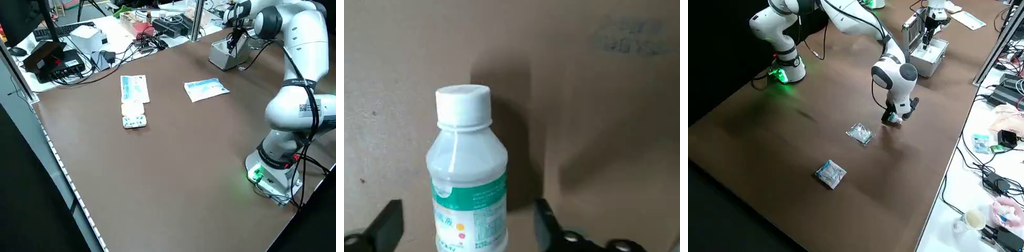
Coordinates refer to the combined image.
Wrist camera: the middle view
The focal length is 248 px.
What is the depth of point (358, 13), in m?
0.149
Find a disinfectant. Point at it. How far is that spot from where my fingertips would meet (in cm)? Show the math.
Where the fingertips would meet: at (470, 203), depth ≈ 15.6 cm
Disinfectant: at (468, 180), depth ≈ 12.2 cm
Forward = object depth − fingertip depth = 12.2 − 15.6 = -3.4 cm
Right of the fingertips ≈ 0.1 cm
Down from the fingertips ≈ -2.3 cm
Straight-line distance = √(forward² + right² + down²) = √((-3.4)² + 0.1² + (-2.3)²) = 4.1 cm
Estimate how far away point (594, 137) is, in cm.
15.3
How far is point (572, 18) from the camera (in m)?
0.134
